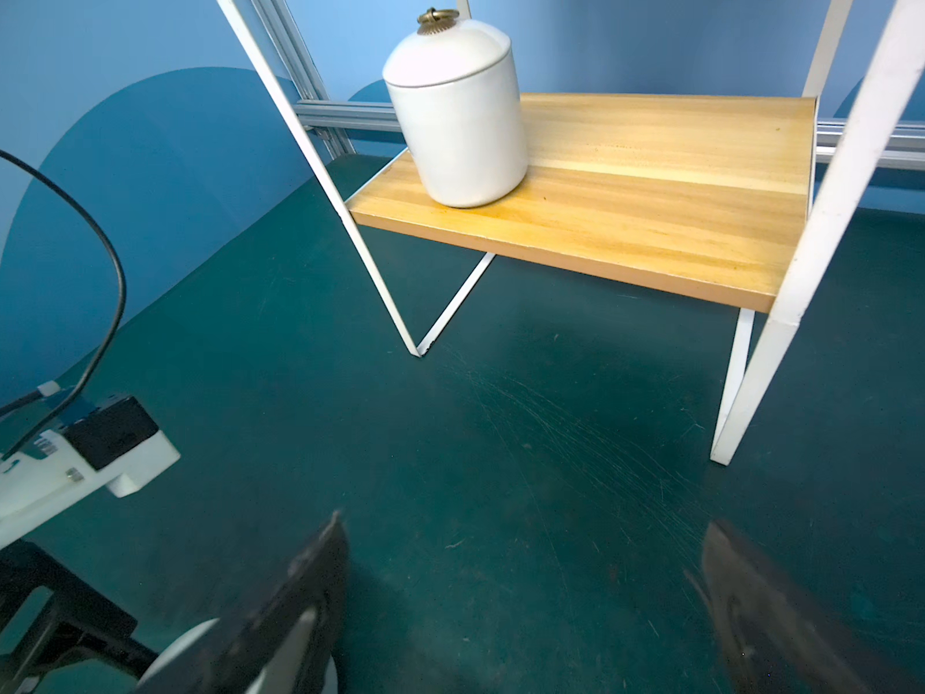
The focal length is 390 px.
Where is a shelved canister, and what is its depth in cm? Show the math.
Position in the image: (458, 121)
Endpoints: (396, 118), (520, 96)
Size in the image = sqrt((520 - 396)**2 + (118 - 96)**2) = 126 px
Real size ~ 7.5 cm
Distance from the camera = focal length * real size / size in the image = 390 * 7.5 / 126 = 23.2 cm
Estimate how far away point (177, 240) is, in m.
0.576
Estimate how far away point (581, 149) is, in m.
0.302
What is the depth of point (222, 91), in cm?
59.5
